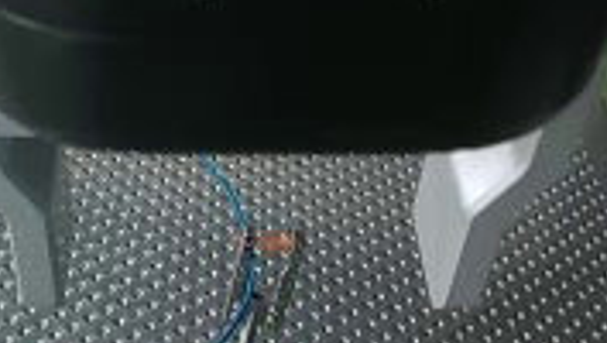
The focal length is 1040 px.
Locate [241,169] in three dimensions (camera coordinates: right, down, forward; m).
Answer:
(-0.049, -0.002, 0.833)

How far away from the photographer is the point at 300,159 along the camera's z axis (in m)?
0.86

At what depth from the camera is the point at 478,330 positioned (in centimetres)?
73.9

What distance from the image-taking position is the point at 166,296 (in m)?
0.70

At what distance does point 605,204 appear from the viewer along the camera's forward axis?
0.90 meters

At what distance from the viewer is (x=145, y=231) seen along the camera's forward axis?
0.75 metres

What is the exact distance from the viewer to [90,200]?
0.77 m

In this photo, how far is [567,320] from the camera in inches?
30.23

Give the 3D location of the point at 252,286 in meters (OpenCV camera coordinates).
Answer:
(-0.034, 0.077, 0.695)

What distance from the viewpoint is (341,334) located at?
27.85 inches

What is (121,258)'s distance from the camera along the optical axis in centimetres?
72.0
